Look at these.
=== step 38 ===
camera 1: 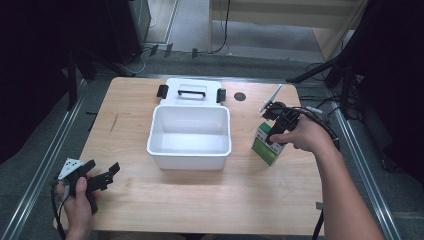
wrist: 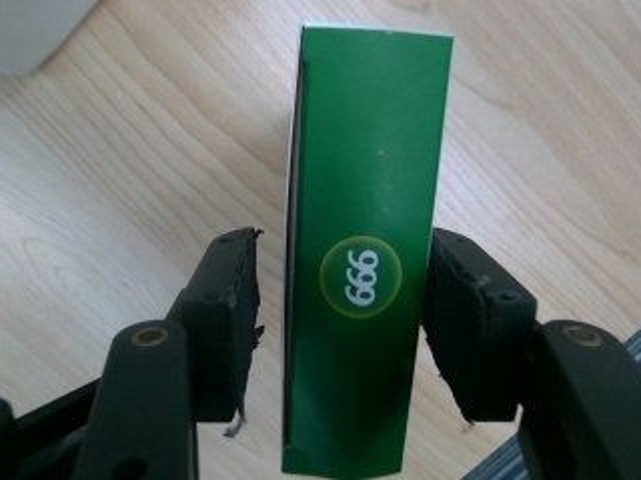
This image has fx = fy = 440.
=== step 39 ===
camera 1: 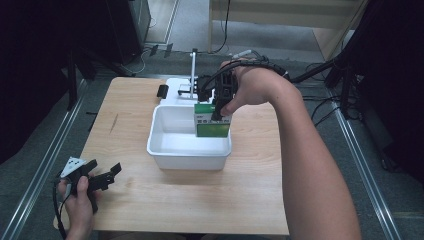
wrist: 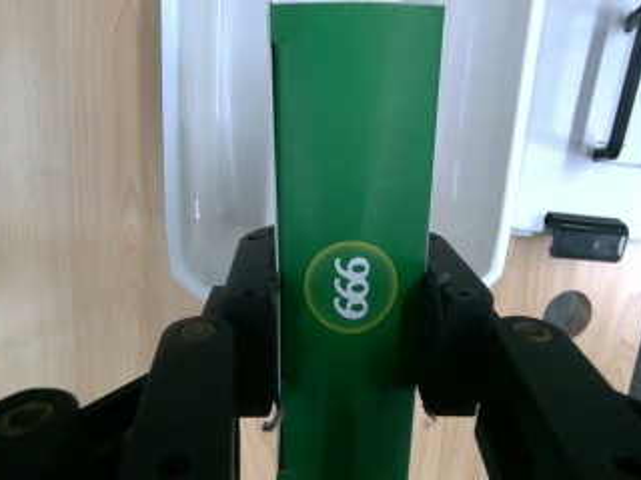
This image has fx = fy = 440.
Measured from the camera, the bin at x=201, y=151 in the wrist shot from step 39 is 32.0cm away.
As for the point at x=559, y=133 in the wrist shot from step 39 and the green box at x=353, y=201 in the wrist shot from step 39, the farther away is the point at x=559, y=133 in the wrist shot from step 39.
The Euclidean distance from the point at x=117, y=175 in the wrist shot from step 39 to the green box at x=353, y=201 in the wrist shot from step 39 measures 28.5cm.
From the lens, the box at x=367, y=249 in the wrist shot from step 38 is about 8.7cm away.
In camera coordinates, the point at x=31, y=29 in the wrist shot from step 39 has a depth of 28.5cm.
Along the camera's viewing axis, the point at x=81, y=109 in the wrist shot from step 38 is 20.5cm out.
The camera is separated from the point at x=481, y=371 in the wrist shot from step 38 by 7.6cm.
